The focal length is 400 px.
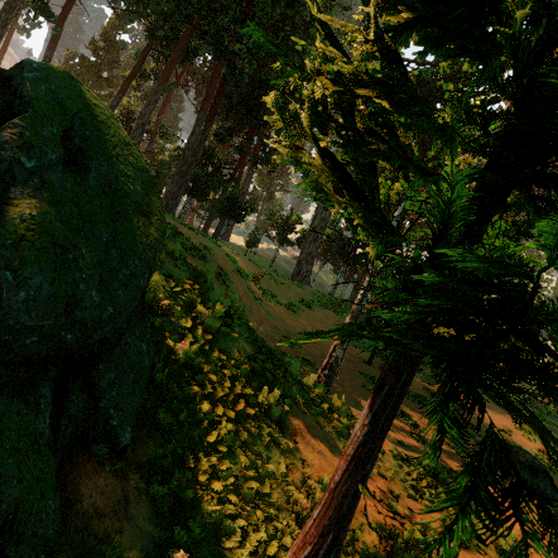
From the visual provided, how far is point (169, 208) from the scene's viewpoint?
933 inches

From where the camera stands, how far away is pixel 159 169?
1488 inches

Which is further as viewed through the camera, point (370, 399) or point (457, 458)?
point (457, 458)

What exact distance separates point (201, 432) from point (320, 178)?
15.3 ft

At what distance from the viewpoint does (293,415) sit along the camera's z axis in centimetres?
939

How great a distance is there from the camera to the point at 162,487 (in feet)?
18.7

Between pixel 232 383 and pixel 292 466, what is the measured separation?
193 centimetres

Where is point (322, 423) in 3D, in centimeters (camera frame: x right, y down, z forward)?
(105, 335, 979)

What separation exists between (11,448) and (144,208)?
385 cm

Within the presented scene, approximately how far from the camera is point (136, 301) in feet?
20.1

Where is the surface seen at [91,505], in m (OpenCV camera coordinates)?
(-2.12, 2.55, 4.97)

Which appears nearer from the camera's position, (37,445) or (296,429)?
(37,445)

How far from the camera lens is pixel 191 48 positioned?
3113cm

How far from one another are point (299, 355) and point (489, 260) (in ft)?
56.3

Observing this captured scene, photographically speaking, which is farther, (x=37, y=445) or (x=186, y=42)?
(x=186, y=42)

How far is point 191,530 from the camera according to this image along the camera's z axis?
18.1 ft

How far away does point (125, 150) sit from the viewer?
683 centimetres

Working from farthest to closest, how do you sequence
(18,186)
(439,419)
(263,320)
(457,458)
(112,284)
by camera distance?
(263,320) > (439,419) > (457,458) > (112,284) > (18,186)

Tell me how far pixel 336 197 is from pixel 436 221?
311cm

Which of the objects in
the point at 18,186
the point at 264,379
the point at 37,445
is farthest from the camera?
the point at 264,379

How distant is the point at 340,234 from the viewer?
4217 cm

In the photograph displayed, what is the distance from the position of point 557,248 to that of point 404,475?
937cm

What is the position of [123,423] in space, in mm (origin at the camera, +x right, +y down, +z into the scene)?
(-2058, 1892, 5676)
